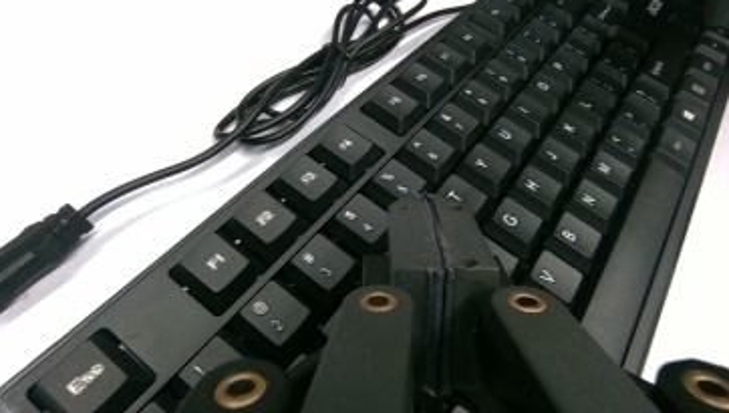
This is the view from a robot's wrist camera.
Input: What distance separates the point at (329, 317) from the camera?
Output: 0.121 m
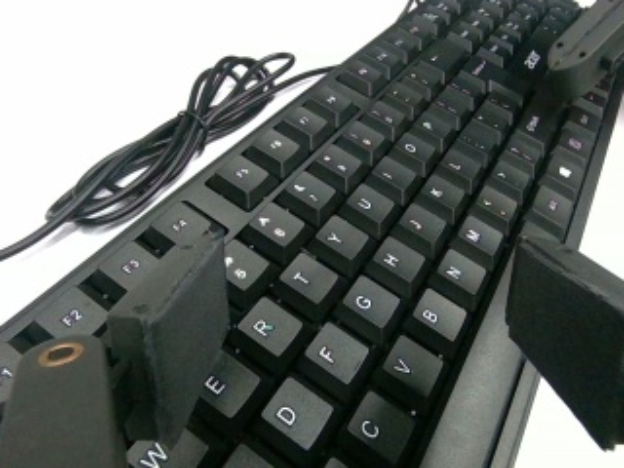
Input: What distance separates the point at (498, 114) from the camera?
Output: 0.194 m
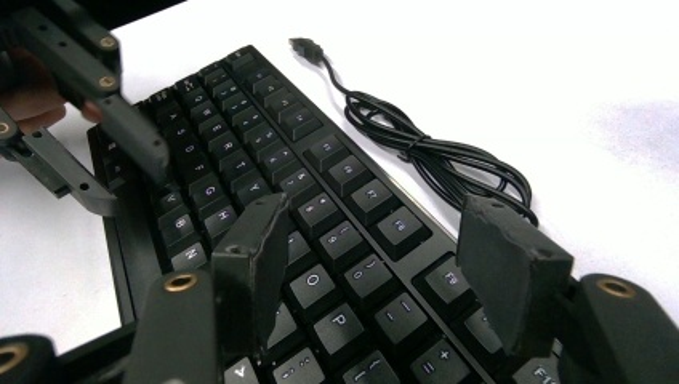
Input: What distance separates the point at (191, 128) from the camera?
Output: 0.209 m
